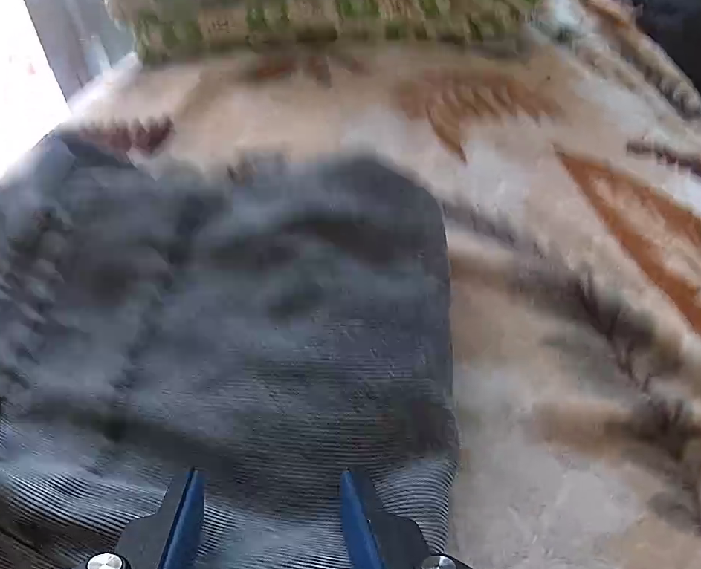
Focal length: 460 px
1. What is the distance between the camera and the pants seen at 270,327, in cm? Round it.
Somewhere near 14 centimeters.
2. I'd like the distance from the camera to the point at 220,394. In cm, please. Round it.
About 13 centimeters.
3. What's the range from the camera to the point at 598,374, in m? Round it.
0.16 meters.
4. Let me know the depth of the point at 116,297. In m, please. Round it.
Roughly 0.16 meters from the viewpoint.
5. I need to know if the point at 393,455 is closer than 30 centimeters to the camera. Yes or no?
Yes.
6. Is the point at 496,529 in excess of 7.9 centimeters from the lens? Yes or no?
Yes.
